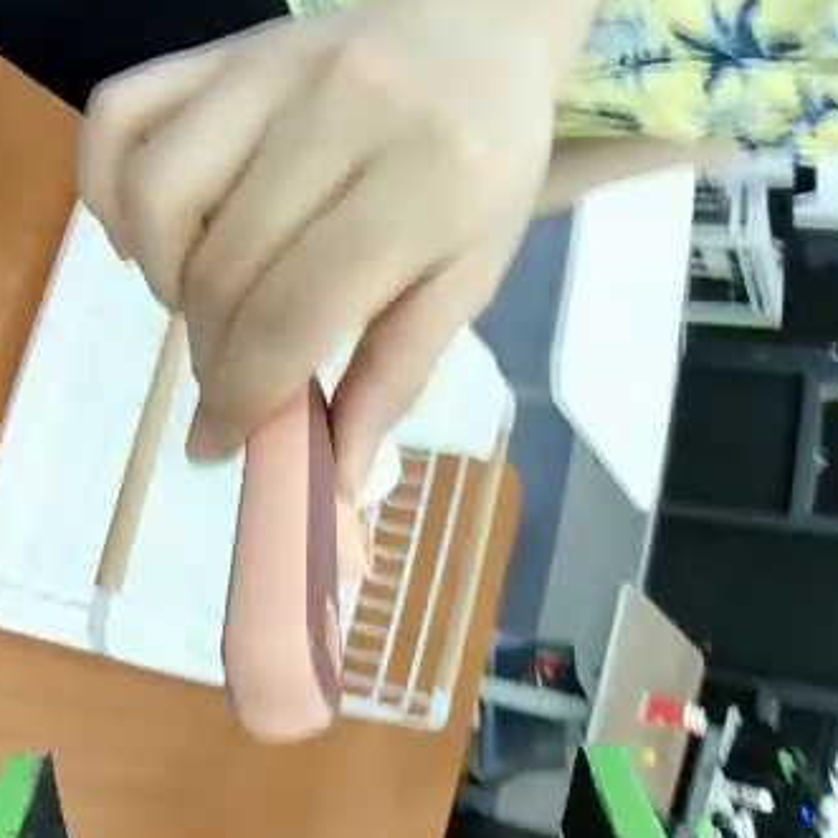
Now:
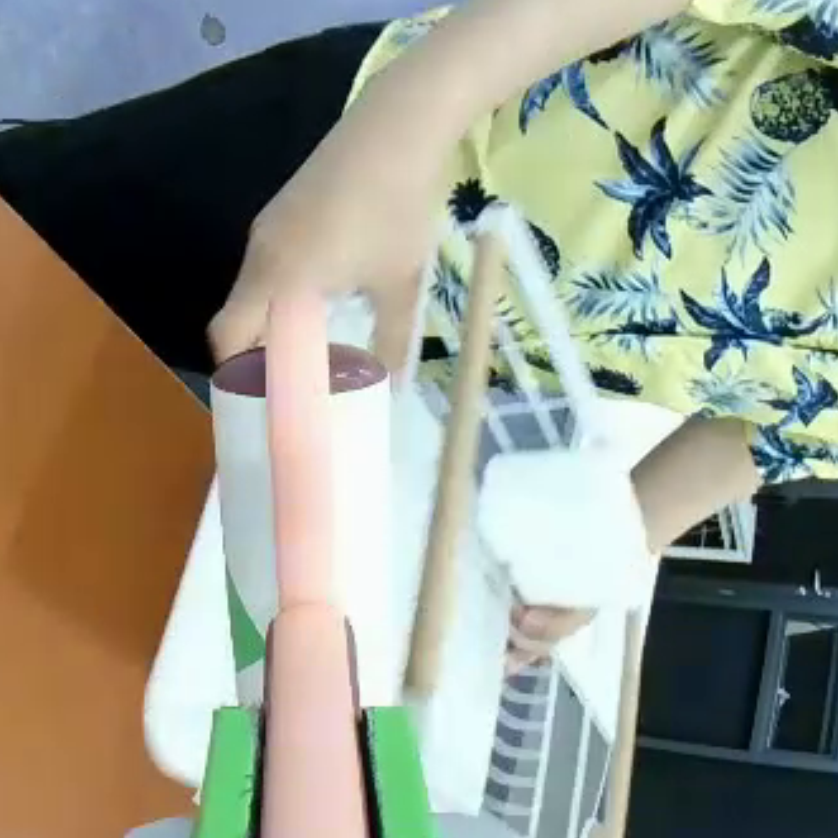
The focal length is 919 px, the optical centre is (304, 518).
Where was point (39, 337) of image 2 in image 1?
[25, 163]
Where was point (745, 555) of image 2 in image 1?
[774, 320]
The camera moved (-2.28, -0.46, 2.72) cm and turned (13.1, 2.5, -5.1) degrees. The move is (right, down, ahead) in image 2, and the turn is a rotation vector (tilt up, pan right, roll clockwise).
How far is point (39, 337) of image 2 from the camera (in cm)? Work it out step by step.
Same point in image 1: (25, 163)
Lens distortion: too large to triangulate
Estimated depth ~ 52.5 cm
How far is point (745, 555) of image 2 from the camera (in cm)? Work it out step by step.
Same point in image 1: (774, 320)
Lens distortion: too large to triangulate
Estimated depth ~ 499.6 cm
